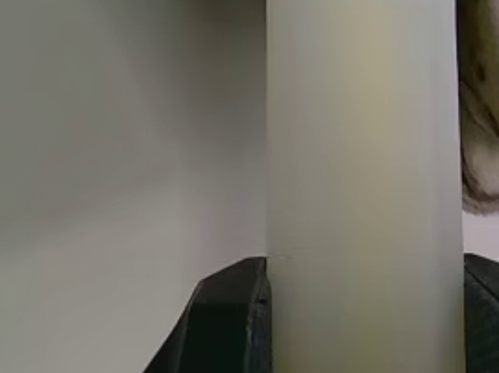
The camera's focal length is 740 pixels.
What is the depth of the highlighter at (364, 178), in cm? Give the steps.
Real size ≈ 2.3 cm
Edge pixels: (271, 180), (459, 177)
Apparent size = √((459 - 271)² + (180 - 177)²) = 188 px
Depth = focal length × real size / apparent size = 740 × 2.3 / 188 = 9.1 cm
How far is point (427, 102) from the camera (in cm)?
8.9
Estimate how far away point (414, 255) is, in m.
0.086
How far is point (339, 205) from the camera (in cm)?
8.8
